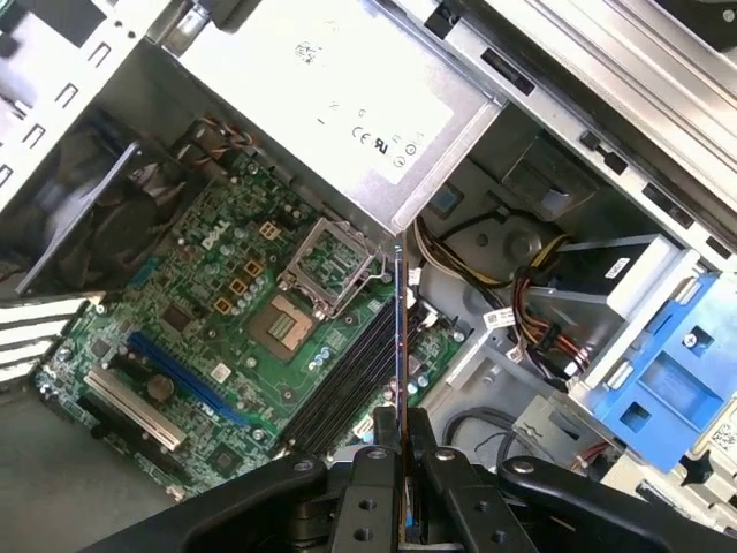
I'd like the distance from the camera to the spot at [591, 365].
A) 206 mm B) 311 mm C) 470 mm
A)
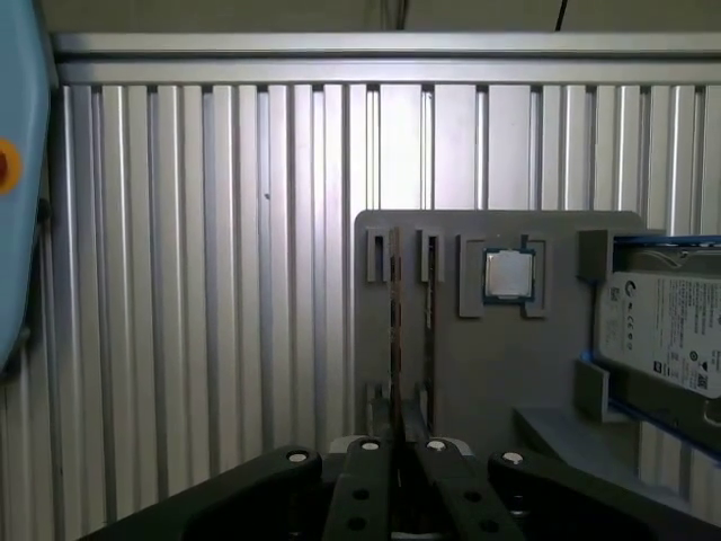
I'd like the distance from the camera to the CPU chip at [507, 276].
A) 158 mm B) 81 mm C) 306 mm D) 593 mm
C)
